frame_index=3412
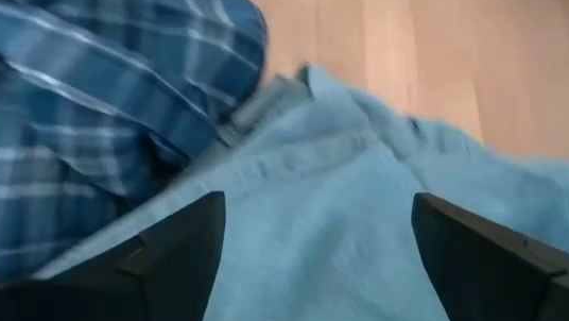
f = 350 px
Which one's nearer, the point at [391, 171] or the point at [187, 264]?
The point at [187, 264].
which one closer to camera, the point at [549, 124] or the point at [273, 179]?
The point at [273, 179].
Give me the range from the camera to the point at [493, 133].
28.3 centimetres.
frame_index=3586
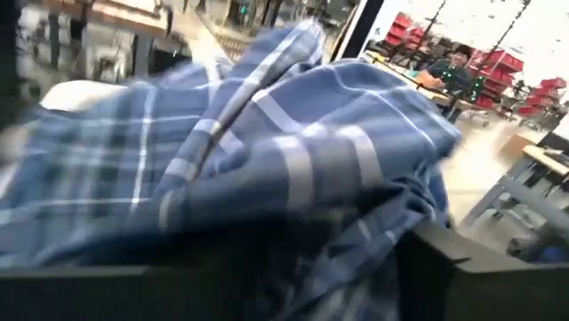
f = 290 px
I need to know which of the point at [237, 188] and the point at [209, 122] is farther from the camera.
The point at [209, 122].
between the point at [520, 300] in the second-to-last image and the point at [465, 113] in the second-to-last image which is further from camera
The point at [465, 113] in the second-to-last image.
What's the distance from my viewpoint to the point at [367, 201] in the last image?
7.6 centimetres.
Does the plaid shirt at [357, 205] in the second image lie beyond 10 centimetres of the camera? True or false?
False.
